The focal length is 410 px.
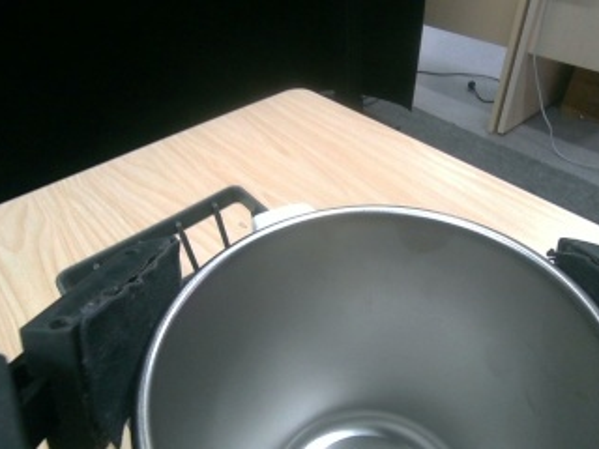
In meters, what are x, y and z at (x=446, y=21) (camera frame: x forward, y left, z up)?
(1.563, -0.580, 0.802)

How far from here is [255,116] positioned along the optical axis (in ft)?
1.604

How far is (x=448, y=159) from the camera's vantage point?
393 millimetres

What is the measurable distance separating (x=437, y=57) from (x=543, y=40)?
1.000 m

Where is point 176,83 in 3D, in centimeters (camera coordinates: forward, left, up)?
(102.0, 30.0, 34.8)

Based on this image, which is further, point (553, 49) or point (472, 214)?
point (553, 49)

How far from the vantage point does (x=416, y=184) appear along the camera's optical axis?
0.367 meters

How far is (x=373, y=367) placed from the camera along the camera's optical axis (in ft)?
0.334

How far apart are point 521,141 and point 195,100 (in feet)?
4.187

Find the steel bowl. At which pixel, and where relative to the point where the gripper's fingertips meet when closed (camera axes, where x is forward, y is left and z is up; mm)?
(397, 317), offset (-14, -8, -16)

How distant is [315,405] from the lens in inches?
4.03

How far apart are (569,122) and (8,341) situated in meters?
1.996

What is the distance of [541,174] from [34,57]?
1526 mm

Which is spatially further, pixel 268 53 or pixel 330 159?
pixel 268 53

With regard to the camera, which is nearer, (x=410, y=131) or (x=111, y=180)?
(x=111, y=180)

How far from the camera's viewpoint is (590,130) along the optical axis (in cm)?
160.8

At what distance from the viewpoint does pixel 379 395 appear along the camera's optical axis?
104 mm

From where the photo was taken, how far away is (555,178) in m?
1.404
